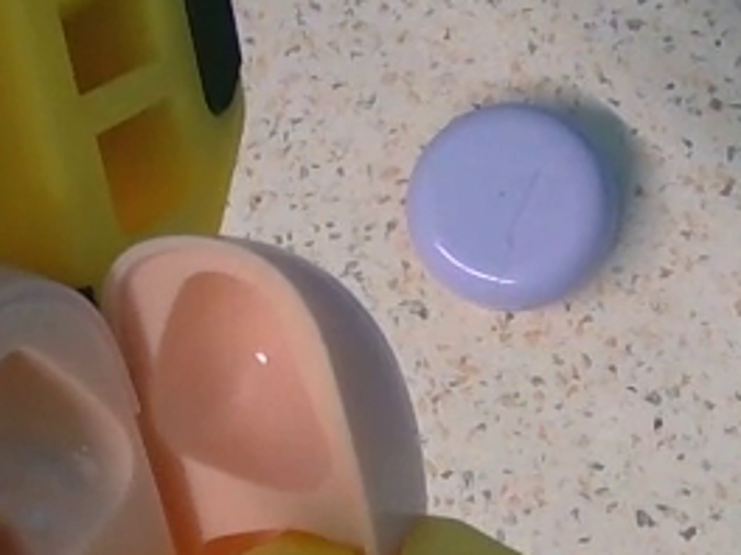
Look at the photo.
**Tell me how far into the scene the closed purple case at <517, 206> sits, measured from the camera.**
9.9 inches.

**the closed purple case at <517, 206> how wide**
1.9 inches.

